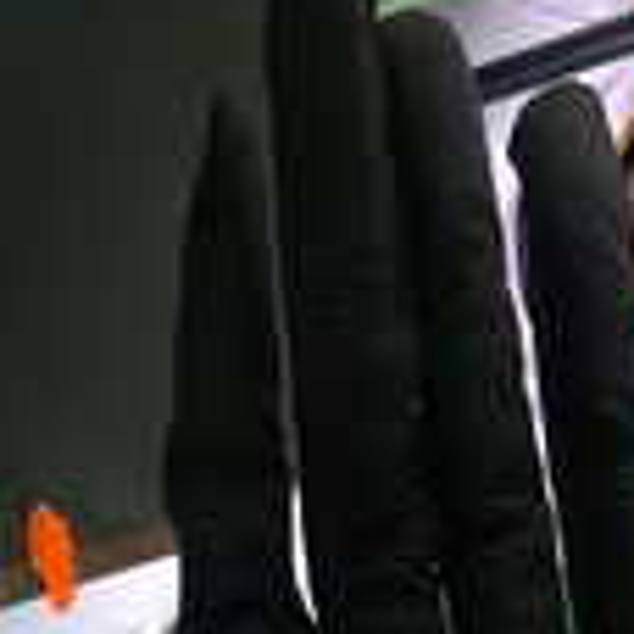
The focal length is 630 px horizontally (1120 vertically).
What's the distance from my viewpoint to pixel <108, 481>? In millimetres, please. About 245 mm
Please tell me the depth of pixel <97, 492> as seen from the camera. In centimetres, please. About 24 cm
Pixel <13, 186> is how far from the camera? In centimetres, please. About 22 cm
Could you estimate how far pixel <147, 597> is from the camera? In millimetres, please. About 255 mm
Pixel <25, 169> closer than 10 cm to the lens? Nope
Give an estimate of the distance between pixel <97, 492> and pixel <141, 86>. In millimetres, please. About 105 mm
